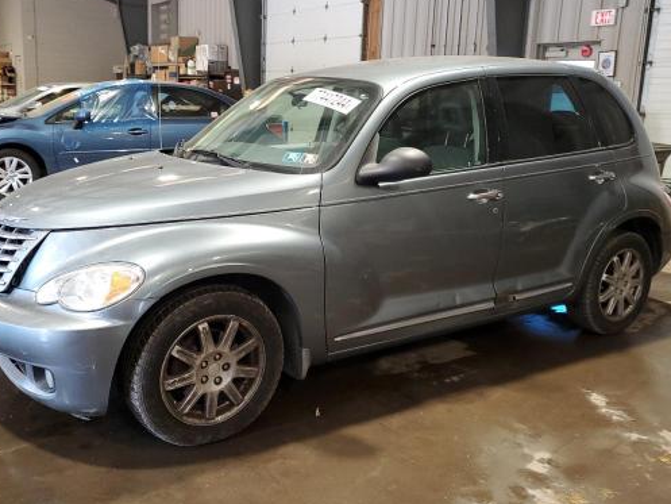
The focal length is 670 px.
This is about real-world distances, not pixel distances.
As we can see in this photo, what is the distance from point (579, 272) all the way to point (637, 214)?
1.73 ft

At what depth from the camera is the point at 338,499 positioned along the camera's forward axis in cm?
240

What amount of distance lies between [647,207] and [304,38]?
10564 millimetres

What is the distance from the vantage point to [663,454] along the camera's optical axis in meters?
2.78

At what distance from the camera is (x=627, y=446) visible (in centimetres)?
283

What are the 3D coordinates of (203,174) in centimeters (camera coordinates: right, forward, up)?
(-58, 289, 34)

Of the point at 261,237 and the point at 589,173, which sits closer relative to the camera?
the point at 261,237

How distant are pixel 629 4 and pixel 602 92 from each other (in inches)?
210

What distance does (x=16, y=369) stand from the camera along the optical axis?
269cm

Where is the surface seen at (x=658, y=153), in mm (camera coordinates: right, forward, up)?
(3478, 7223, 1063)

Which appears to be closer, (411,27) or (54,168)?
(54,168)

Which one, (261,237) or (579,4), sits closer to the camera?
(261,237)

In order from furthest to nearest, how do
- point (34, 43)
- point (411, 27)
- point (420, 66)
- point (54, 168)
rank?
point (34, 43)
point (411, 27)
point (54, 168)
point (420, 66)

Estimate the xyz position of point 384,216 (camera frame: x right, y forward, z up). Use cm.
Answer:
(21, 292, 15)

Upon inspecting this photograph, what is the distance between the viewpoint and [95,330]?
2340 mm

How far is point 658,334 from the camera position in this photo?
4205 mm

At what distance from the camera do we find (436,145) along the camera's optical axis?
3.14m

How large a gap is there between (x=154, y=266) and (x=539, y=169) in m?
2.02

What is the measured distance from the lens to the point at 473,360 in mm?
3700

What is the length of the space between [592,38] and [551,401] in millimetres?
6799

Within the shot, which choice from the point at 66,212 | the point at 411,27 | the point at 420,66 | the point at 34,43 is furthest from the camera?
the point at 34,43

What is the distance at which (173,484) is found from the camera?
2.44 m

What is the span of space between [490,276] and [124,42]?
808 inches
